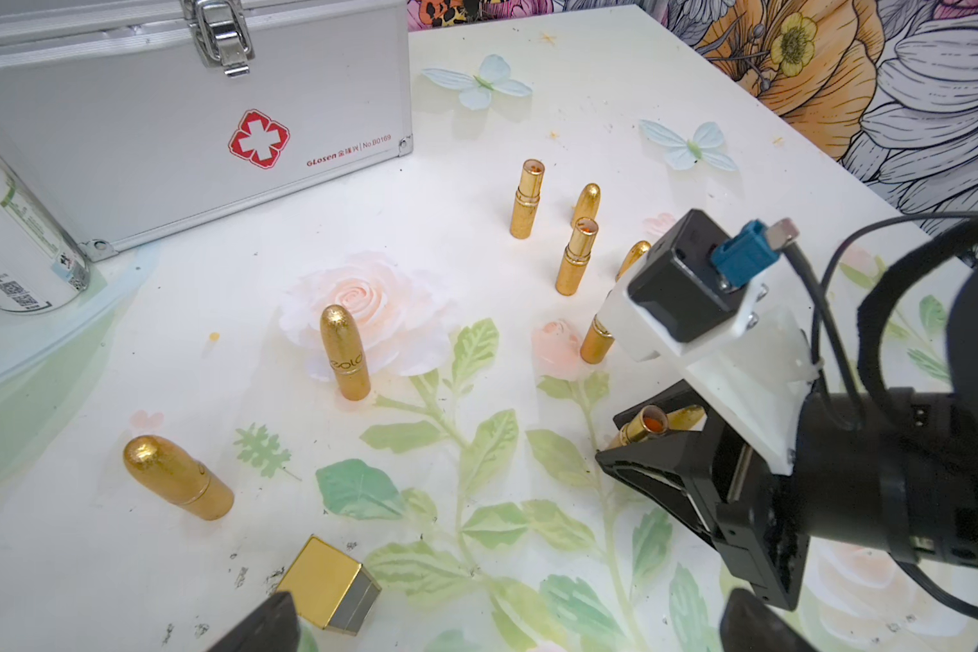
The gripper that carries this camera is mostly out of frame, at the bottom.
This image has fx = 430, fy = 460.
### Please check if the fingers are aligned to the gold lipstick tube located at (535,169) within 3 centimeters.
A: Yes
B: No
B

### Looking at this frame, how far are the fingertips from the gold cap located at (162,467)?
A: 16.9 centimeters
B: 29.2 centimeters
A

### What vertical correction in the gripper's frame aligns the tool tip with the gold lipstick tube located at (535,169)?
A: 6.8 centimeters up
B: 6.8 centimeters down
A

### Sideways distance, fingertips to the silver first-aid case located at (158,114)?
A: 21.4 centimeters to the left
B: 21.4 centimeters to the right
A

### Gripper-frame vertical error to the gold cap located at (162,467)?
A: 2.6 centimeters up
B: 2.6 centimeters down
B

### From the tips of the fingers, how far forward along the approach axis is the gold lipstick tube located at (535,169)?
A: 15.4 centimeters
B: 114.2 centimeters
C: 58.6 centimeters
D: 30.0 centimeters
D

